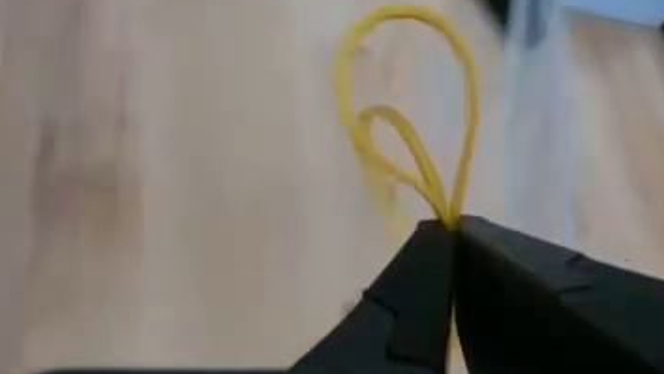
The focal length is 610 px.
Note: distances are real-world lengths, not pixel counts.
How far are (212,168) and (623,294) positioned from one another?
25.8cm

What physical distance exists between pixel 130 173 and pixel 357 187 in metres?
0.115

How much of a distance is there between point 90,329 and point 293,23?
19.9 cm

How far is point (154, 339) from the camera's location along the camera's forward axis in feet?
0.870

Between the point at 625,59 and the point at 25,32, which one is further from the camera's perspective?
the point at 625,59

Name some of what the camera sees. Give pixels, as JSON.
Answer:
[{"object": "yellow rubber band", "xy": [409, 117]}]

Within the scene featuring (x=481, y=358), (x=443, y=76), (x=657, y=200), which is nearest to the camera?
(x=481, y=358)

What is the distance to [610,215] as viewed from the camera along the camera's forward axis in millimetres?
399

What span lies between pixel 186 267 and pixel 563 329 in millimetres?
237

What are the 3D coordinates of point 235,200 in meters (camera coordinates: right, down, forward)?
(-0.046, 0.006, 0.302)

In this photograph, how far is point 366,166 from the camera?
339mm

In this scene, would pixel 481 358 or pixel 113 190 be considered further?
pixel 113 190

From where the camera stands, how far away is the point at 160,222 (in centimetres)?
28.5

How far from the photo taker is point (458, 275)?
93mm

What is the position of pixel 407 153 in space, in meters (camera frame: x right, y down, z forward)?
(0.045, -0.020, 0.353)

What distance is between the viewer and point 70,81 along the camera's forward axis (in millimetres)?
295

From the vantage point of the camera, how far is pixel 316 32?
364 mm

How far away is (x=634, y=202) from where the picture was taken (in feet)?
1.359
